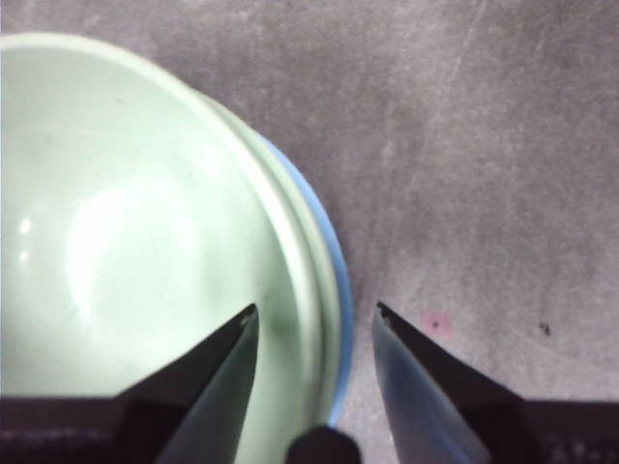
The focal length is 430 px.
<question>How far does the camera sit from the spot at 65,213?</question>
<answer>6.2 inches</answer>
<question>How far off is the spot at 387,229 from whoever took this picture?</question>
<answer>6.8 inches</answer>
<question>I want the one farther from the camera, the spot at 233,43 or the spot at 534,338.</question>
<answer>The spot at 233,43</answer>
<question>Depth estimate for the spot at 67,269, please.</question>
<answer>6.6 inches</answer>
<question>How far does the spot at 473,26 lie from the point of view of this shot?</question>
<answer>6.7 inches</answer>
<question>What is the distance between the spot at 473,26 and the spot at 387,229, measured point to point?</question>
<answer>3.4 inches</answer>
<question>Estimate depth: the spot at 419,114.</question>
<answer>6.8 inches</answer>
